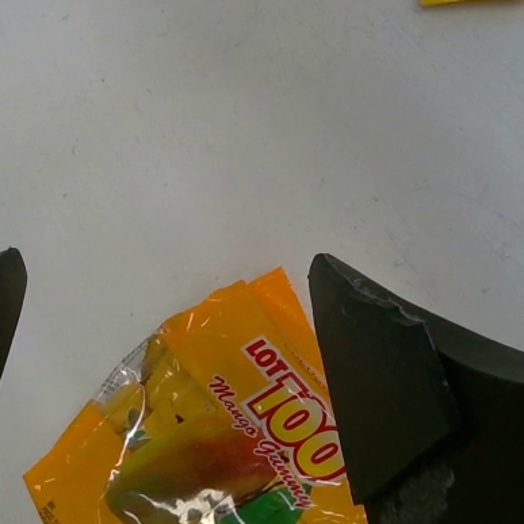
Is the chip bag at (229, 443) rightward of where the gripper currently is?
=> Yes
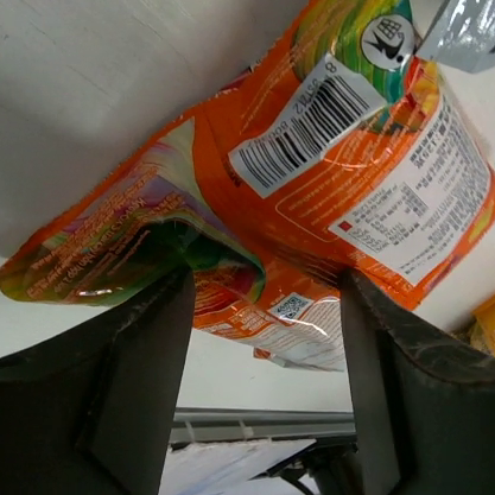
Is the orange pouch at (313, 169) rightward of where the gripper currently is?
=> Yes
